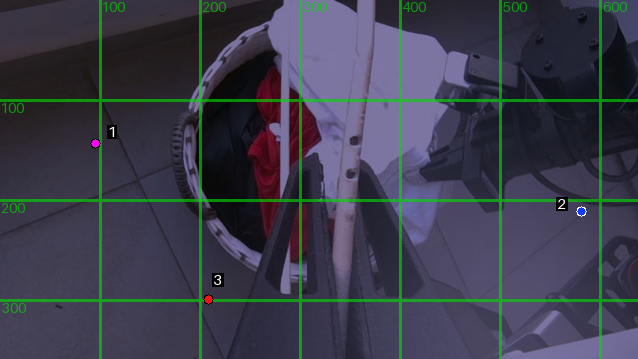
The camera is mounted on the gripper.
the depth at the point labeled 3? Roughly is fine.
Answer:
approximately 84 centimetres
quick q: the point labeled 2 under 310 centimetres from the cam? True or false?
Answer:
true
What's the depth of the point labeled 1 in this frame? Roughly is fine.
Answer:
approximately 79 centimetres
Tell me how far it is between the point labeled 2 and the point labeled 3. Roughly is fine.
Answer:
approximately 124 centimetres
